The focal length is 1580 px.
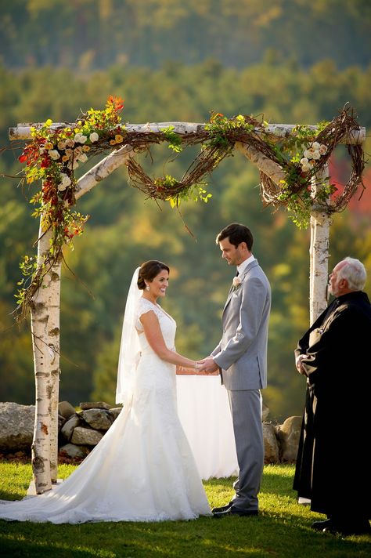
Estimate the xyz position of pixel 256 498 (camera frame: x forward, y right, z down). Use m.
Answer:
(11.21, 0.50, 1.55)

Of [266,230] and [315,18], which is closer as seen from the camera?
[266,230]

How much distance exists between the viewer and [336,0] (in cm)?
7600

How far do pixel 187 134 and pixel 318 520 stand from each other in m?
3.41

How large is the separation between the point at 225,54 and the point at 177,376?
60.8 m

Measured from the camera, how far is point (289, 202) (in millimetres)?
12852

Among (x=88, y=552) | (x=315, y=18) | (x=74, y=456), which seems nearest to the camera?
(x=88, y=552)

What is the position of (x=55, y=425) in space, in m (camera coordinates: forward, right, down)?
(12.82, -1.06, 1.19)

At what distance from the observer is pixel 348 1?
75500 millimetres

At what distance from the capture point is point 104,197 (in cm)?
6241

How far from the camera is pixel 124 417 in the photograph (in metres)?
11.3

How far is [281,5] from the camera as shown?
75437 millimetres

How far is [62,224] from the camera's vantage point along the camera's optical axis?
40.3 feet

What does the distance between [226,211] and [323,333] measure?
4980 cm

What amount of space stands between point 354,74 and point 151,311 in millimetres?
58127

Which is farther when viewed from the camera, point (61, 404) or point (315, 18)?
point (315, 18)

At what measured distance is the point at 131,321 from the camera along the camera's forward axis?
38.7ft

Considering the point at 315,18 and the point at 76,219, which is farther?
the point at 315,18

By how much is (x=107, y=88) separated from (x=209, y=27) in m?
9.03

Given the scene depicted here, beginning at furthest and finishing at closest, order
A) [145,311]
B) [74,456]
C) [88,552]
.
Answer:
[74,456], [145,311], [88,552]

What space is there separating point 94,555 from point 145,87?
6209 centimetres

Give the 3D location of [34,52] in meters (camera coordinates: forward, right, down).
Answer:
(74.31, -7.09, -10.66)

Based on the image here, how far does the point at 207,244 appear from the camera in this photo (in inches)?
2357
